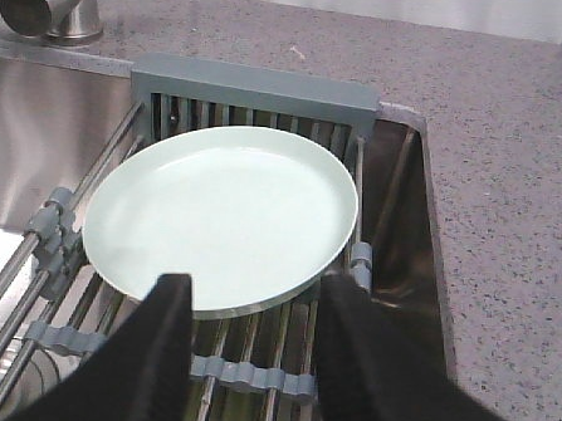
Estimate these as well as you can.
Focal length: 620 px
From the viewpoint of this photo, point <337, 228> is 407 mm away.
The direct distance between point <176, 106> and point <287, 189> works out to 121 mm.
The range from the camera to point <405, 127> is 483 mm.
The actual distance between point <405, 127> and point <382, 201> is close to 62 mm.
Of point <438, 322> and point <382, 201>, the one farther from the camera is point <382, 201>.
Between point <337, 228> and point <405, 65>, the distance is 201 mm.
